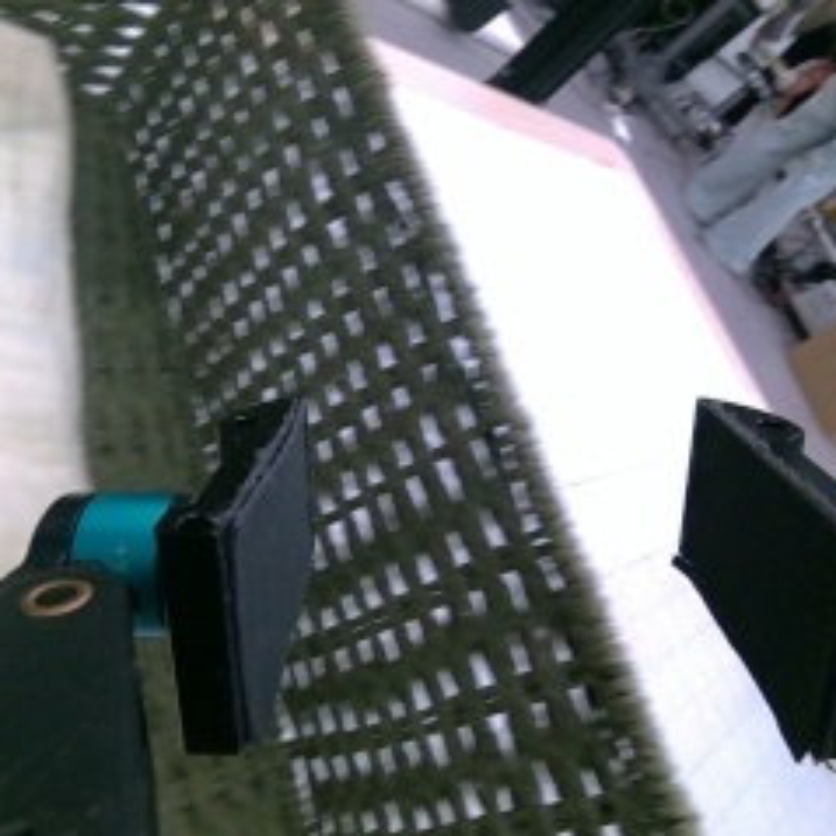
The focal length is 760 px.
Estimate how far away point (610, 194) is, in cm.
64.8
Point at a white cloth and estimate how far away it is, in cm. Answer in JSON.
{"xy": [830, 141], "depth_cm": 266.3}
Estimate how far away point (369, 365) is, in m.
0.186
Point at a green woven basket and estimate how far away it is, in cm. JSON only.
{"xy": [271, 274], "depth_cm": 21.3}
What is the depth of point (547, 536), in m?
0.153
